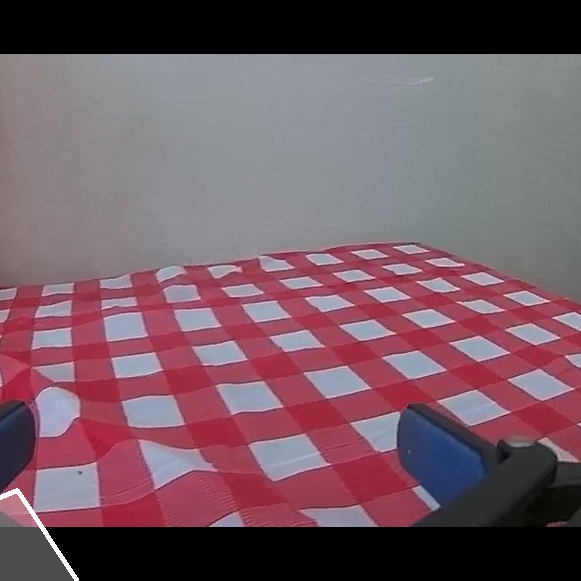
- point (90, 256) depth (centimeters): 53.3
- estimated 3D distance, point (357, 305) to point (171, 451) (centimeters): 24.4
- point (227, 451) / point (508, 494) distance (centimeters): 19.5
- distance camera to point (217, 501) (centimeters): 20.5
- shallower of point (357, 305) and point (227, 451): point (227, 451)
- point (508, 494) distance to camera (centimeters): 7.6
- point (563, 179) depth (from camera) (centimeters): 75.7
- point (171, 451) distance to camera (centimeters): 23.5
